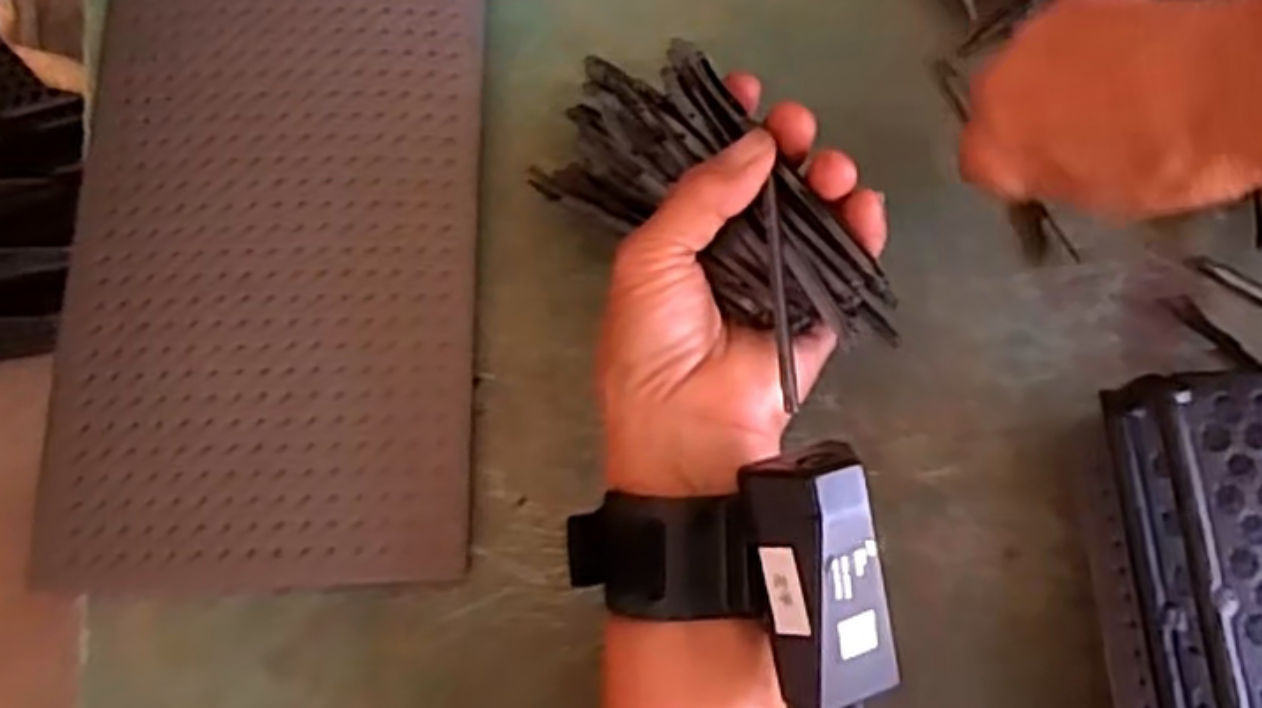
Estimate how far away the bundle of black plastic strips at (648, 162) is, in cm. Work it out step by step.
Endpoints: (567, 112), (897, 332)
Physical size ~ 13.1 cm
Size in the image = sqrt((897 - 567)**2 + (332 - 112)**2) = 397 px
Focal length ~ 1130 px
Distance from the camera = focal length * physical size / size in the image = 1130 * 13.1 / 397 = 37.3 cm
